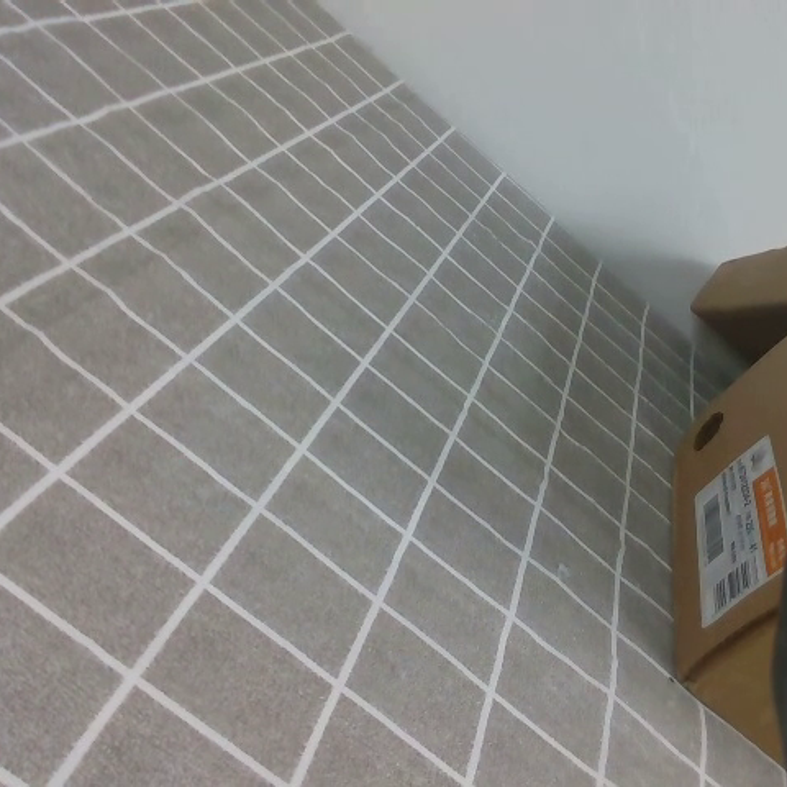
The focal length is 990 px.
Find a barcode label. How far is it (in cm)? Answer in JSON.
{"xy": [735, 582], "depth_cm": 41.6}
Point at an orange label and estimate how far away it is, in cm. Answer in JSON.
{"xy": [773, 512], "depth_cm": 43.1}
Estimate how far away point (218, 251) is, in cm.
39.9
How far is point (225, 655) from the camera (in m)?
0.265
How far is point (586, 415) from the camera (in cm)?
53.8
